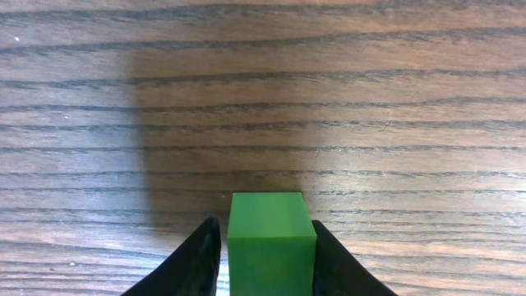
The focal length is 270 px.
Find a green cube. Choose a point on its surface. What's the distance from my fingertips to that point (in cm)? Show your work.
Where the fingertips would meet: pixel (262, 233), depth ≈ 9.9 cm
Green cube: pixel (271, 229), depth ≈ 7.7 cm
Ahead = object depth - fingertip depth = 7.7 - 9.9 = -2.2 cm
Right of the fingertips ≈ 0.3 cm
Down from the fingertips ≈ -0.8 cm
Total distance = √(ahead² + right² + down²) = √((-2.2)² + 0.3² + (-0.8)²) = 2.4 cm
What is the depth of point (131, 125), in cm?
9.4
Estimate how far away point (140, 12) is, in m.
0.083
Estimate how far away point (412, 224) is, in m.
0.113
